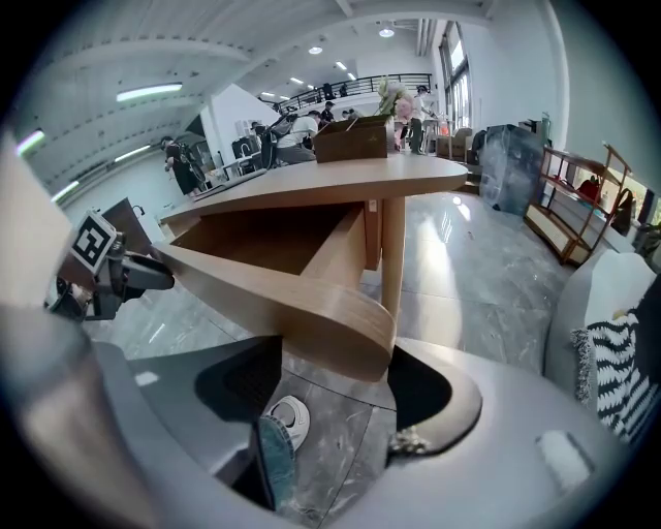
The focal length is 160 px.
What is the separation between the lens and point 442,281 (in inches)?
21.94

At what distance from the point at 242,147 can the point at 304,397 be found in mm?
4353

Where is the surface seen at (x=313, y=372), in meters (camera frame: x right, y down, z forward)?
(-0.056, 0.311, 0.385)

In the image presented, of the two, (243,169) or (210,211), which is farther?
(243,169)

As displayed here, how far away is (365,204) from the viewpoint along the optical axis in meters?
0.160

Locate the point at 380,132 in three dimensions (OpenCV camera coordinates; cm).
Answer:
(10.4, -28.5, 27.7)

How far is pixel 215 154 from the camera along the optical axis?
311.2 centimetres

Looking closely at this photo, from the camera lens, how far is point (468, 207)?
1.098m

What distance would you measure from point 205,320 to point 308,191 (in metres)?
0.782

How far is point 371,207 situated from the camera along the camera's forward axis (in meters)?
0.159

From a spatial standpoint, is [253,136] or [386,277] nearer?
[386,277]

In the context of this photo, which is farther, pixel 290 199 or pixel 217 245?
pixel 217 245

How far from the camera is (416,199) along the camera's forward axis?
1.313 metres

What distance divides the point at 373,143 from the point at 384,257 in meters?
0.277

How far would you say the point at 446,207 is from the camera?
3.674 ft

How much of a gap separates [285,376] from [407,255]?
702 millimetres

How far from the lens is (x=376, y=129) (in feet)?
0.907

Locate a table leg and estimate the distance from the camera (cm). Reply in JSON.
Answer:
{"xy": [390, 258], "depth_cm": 21.2}
